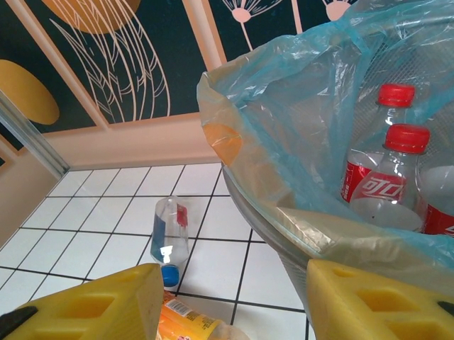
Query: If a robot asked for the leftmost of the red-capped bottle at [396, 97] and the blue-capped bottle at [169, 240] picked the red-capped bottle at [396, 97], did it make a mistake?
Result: Yes.
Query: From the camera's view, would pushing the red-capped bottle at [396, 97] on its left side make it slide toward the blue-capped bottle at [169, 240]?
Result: No.
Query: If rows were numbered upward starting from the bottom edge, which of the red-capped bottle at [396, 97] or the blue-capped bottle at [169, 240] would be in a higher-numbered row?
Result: The red-capped bottle.
